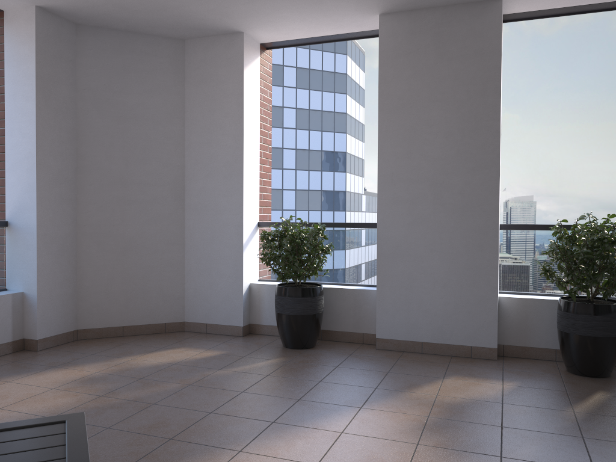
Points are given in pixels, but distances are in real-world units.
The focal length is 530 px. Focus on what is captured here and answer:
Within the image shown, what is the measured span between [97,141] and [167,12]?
1342mm

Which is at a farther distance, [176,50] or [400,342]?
[176,50]

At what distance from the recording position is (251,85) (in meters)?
5.22

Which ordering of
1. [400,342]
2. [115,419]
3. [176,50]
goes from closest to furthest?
[115,419]
[400,342]
[176,50]

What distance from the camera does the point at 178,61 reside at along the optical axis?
17.2 ft

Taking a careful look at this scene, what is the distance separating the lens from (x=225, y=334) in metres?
5.18

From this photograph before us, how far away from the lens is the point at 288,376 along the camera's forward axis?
12.6 feet

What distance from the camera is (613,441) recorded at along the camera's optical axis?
2.75 m

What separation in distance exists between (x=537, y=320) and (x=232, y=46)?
367 centimetres

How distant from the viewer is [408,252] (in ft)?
14.9

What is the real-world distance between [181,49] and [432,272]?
128 inches

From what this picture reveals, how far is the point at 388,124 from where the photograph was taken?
4588 mm

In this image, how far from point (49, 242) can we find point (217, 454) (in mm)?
2891

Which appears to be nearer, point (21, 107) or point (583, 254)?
point (583, 254)

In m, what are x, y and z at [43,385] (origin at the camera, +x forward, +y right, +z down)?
(3.60, -1.78, 1.05)

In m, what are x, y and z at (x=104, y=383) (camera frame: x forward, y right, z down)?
(3.66, -1.39, 1.05)

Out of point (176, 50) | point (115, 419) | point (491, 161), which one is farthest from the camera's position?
point (176, 50)

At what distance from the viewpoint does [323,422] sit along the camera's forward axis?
2986mm

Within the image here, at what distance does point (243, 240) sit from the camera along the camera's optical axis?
510 cm

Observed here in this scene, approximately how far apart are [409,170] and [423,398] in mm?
1952

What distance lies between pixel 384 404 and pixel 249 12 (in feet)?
11.0

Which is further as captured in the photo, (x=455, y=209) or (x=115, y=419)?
(x=455, y=209)

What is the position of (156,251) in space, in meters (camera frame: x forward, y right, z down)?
(5.21, -1.48, 0.20)
